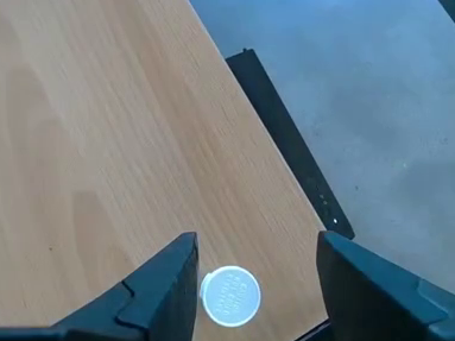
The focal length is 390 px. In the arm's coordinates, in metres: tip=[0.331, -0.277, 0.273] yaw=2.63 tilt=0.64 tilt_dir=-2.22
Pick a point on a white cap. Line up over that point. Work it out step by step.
White cap: pixel (228, 291)
Where the gripper would land: (236, 262)
Gap right in the image ≈ -0.003 m
Gap up in the image ≈ -0.012 m
Image right, in the arm's axes = (cos(yaw), sin(yaw)) = (cos(2.63), sin(2.63)) = (-0.872, 0.490)
Image up, in the arm's axes = (-sin(yaw), cos(yaw)) = (-0.490, -0.872)
Move = gap right × image right + gap up × image up = -0.003 × (-0.872, 0.490) + (-0.012) × (-0.490, -0.872) = (0.008, 0.009) m
New position = tip + move = (0.331, -0.277) + (0.008, 0.009) = (0.339, -0.268) m
Distance to move = √(0.008² + 0.009²) = 0.012 m
Lined up to begin with (within 0.02 m)? 0.012 < 0.02, so yes
